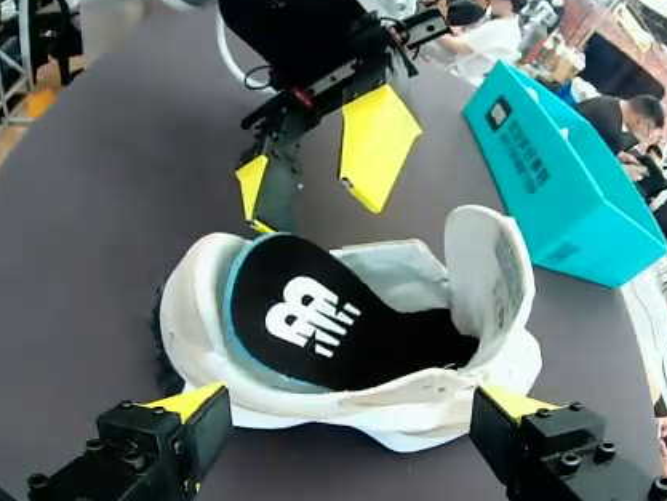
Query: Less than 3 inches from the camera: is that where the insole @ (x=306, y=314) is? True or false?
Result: false
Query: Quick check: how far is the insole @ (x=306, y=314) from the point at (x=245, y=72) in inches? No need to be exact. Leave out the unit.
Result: 16
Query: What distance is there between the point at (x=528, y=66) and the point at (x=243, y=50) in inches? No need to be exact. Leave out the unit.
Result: 223
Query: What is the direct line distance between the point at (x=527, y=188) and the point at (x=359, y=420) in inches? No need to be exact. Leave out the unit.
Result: 16
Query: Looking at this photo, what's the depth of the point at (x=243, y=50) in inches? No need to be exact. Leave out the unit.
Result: 18
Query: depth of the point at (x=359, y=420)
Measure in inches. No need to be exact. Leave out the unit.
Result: 6
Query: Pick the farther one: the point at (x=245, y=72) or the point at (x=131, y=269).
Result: point at (x=245, y=72)
